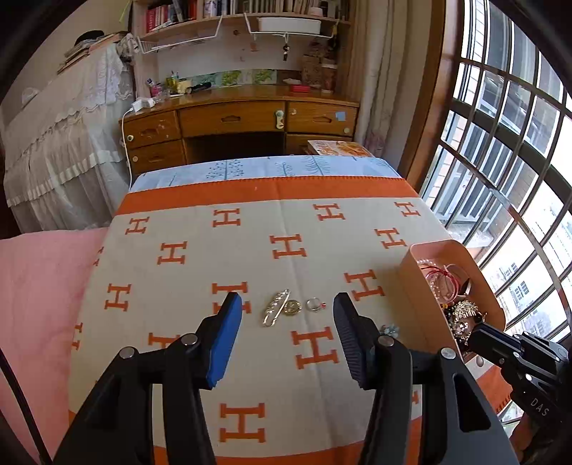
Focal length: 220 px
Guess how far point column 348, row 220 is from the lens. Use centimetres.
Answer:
Approximately 36.2 centimetres.
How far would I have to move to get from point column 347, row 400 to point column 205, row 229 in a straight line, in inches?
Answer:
I'd say 12.2 inches.
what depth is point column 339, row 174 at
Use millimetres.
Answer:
Somewhere near 469 millimetres.
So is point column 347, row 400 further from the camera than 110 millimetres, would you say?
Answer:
Yes.
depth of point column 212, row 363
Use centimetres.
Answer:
7.0 centimetres or so.
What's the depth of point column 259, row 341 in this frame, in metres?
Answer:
Depth: 0.224 metres.
